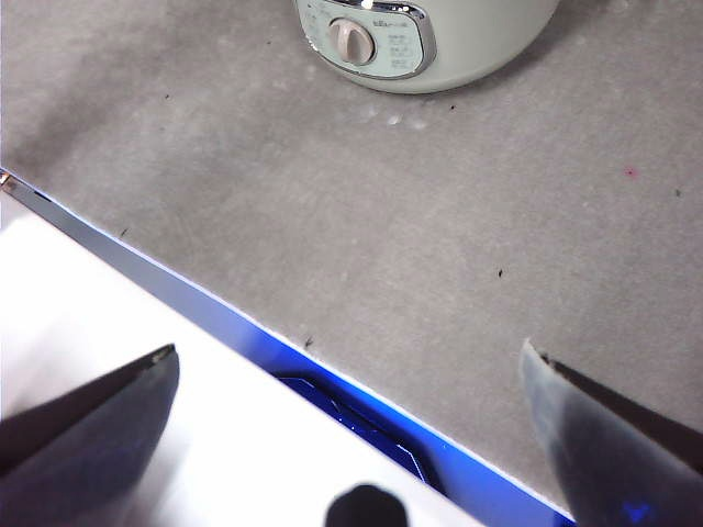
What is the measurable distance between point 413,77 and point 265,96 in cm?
16.2

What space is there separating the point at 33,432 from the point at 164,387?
3.6cm

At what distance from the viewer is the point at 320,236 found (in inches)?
16.82

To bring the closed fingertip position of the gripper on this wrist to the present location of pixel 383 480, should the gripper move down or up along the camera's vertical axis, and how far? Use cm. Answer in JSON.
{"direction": "down", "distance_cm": 12.4}

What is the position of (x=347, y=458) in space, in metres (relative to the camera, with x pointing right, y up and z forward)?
(-0.009, -0.139, 0.350)

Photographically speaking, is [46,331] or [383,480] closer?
[383,480]

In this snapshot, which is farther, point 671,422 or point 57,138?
point 57,138

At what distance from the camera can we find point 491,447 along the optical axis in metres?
0.34

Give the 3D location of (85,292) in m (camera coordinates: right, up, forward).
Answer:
(-0.248, -0.028, 0.449)

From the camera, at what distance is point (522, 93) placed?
1.439 feet

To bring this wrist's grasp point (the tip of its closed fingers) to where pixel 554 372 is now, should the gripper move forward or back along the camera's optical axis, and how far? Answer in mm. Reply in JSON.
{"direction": "back", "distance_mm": 18}

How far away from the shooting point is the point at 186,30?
549 millimetres

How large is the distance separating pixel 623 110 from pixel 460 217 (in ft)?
0.53

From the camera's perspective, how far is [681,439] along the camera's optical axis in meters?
0.09

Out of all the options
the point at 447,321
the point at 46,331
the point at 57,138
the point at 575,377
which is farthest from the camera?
the point at 57,138

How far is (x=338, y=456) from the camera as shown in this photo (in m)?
0.35

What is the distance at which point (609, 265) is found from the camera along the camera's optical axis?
0.37m

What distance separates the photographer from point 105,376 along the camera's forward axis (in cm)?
10.2

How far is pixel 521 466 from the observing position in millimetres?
333

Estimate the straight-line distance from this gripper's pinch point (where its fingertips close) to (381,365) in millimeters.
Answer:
248

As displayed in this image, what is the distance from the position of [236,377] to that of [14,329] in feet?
0.73

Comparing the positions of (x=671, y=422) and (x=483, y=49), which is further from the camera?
(x=483, y=49)

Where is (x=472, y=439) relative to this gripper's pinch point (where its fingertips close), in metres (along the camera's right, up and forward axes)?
(0.078, -0.098, 0.211)

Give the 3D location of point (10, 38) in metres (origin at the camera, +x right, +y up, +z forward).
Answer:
(-0.427, 0.273, 0.601)

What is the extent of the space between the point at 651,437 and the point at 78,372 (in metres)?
0.44

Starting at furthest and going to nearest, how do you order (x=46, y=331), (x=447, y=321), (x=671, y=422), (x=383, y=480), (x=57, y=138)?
(x=57, y=138)
(x=46, y=331)
(x=447, y=321)
(x=383, y=480)
(x=671, y=422)

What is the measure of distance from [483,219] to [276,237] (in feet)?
0.58
